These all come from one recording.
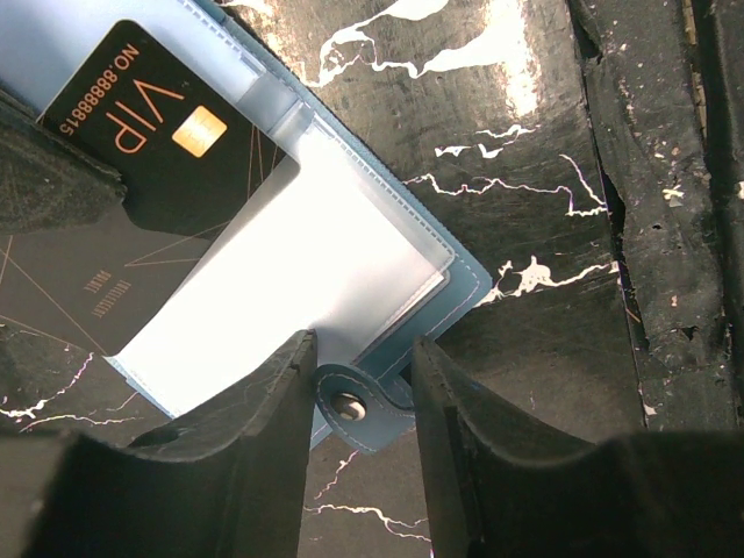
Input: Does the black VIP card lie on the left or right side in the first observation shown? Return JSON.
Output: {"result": "left"}
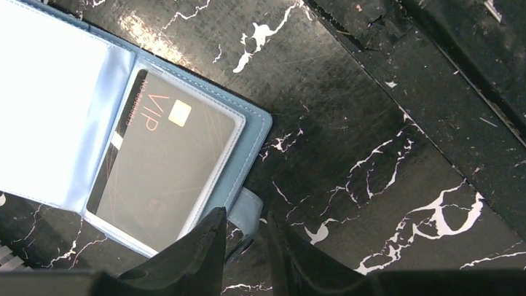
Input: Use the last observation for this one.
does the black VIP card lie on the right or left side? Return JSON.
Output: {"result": "left"}
